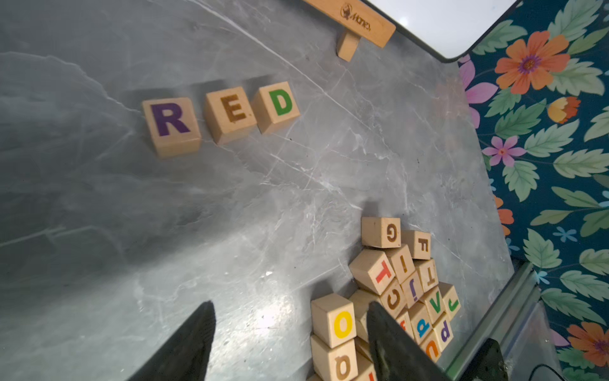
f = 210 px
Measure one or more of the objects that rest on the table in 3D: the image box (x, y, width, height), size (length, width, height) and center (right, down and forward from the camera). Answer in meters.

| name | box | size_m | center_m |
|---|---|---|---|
| wooden letter block | [142, 98, 59, 60] | [0.032, 0.029, 0.030] | [-0.094, -0.040, 0.151] |
| wooden letter block | [204, 87, 53, 58] | [0.034, 0.032, 0.030] | [-0.063, -0.053, 0.171] |
| wooden letter block | [311, 293, 45, 55] | [0.034, 0.030, 0.029] | [0.024, 0.108, 0.199] |
| wooden letter block | [349, 249, 46, 46] | [0.030, 0.030, 0.029] | [0.069, 0.079, 0.228] |
| wooden letter block | [361, 217, 41, 31] | [0.029, 0.028, 0.030] | [0.083, 0.043, 0.241] |

